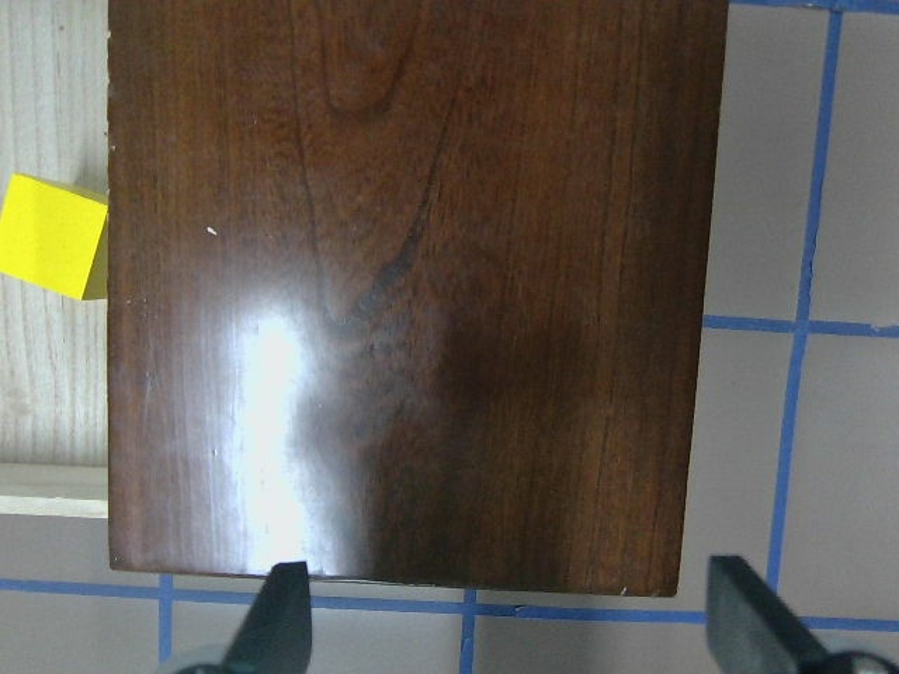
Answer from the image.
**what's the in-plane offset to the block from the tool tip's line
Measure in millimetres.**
left by 210; up by 89

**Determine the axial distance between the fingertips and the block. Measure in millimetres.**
169

